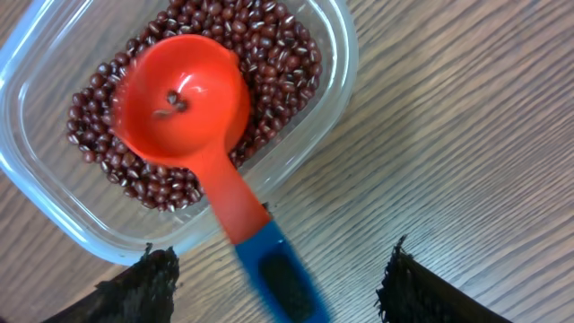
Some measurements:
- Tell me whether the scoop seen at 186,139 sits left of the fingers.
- yes
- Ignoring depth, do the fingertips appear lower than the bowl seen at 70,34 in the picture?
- yes
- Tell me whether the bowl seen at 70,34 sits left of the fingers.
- yes
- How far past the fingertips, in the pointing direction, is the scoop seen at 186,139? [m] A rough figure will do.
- around 0.07 metres
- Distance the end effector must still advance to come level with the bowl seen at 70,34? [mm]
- around 134 millimetres
